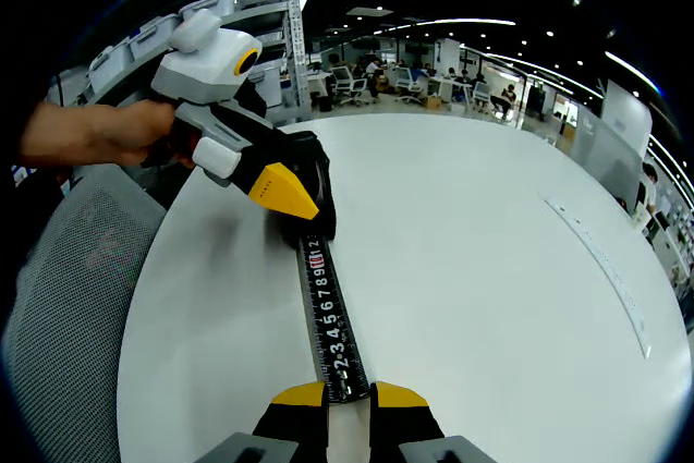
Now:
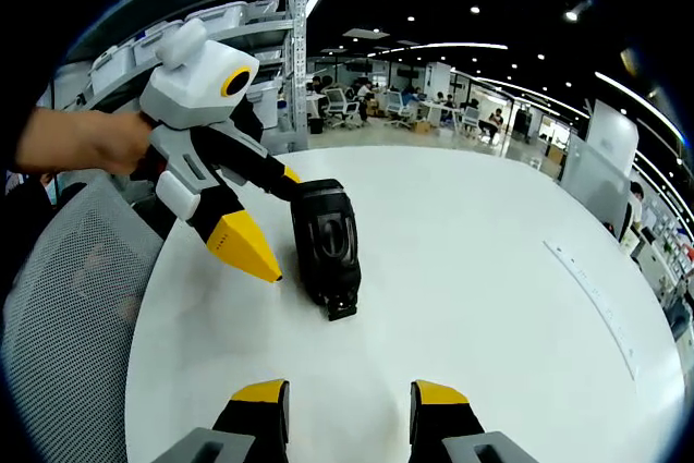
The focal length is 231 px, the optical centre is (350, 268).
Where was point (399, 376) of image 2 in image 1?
[372, 318]
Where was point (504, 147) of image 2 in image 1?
[519, 124]
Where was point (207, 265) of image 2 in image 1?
[203, 225]
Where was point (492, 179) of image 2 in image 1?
[496, 143]
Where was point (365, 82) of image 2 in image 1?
[373, 59]
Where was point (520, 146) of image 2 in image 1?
[534, 123]
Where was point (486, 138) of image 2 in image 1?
[499, 114]
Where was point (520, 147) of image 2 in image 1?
[534, 124]
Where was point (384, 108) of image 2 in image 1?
[393, 84]
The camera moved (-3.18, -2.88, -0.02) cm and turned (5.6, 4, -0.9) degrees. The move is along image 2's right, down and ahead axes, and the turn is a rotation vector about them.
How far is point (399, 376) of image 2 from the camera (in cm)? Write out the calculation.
In image 1: (372, 318)
Lens distortion: too large to triangulate
Depth ≈ 15.3 cm
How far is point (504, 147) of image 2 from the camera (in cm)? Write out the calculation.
In image 1: (519, 124)
Lens distortion: too large to triangulate
Depth ≈ 359.8 cm
